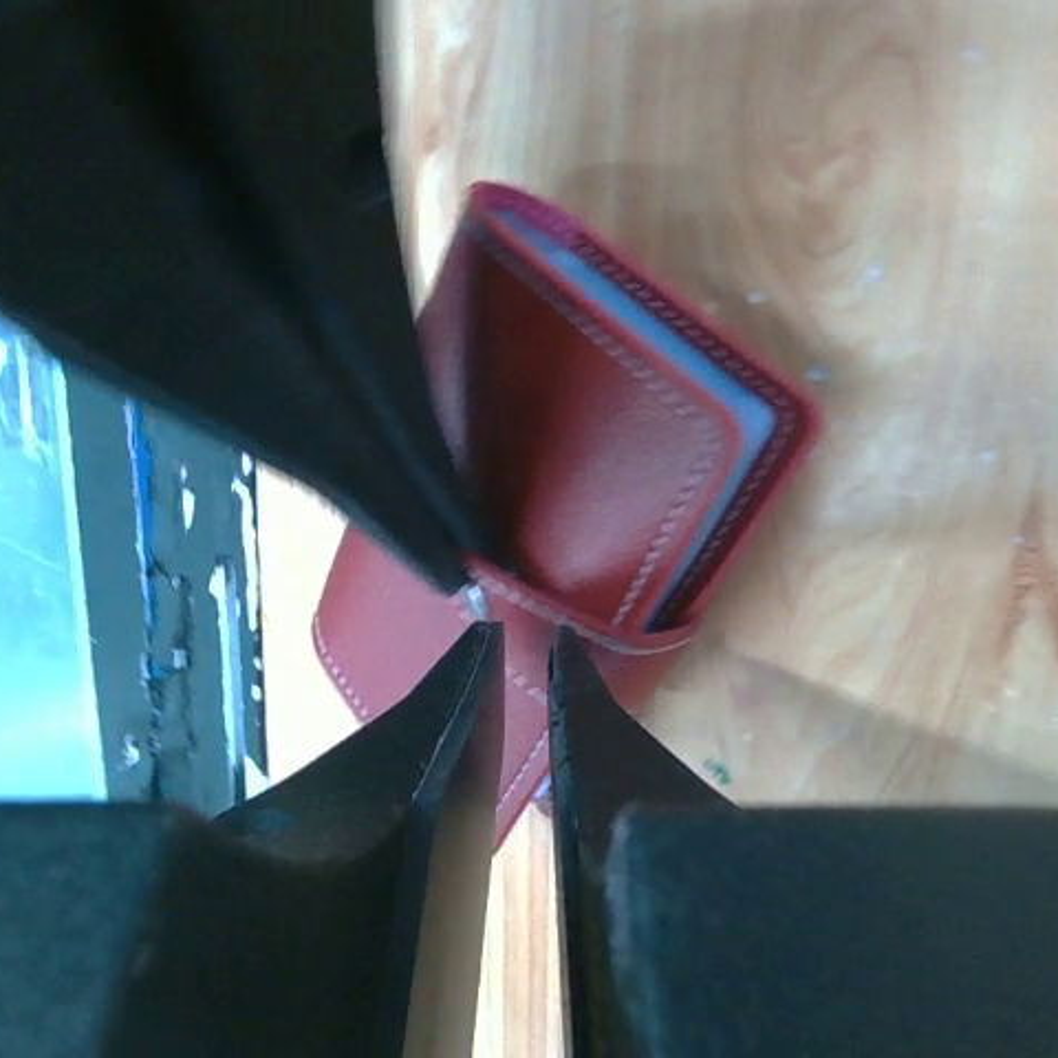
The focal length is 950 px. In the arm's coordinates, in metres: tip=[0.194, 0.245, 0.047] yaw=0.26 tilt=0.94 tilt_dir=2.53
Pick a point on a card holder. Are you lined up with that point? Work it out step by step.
Card holder: at (627, 430)
Going straight down, the gripper lands at: (545, 639)
Offset right in the picture: about 0.012 m
Offset up in the picture: about 0.034 m
Picture right, in the arm's axes = (cos(yaw), sin(yaw)) = (cos(0.26), sin(0.26)) = (0.966, 0.257)
Picture up, in the arm's axes = (-sin(yaw), cos(yaw)) = (-0.257, 0.966)
Move = offset right * picture right + offset up * picture up = 0.012 * (0.966, 0.257) + 0.034 * (-0.257, 0.966) = (0.003, 0.036) m
New position = tip + move = (0.194, 0.245) + (0.003, 0.036) = (0.197, 0.281) m
Length of the move = sqrt(0.003^2 + 0.036^2) = 0.036 m
Lined up (within 0.02 m)? 0.036 >= 0.02, so no
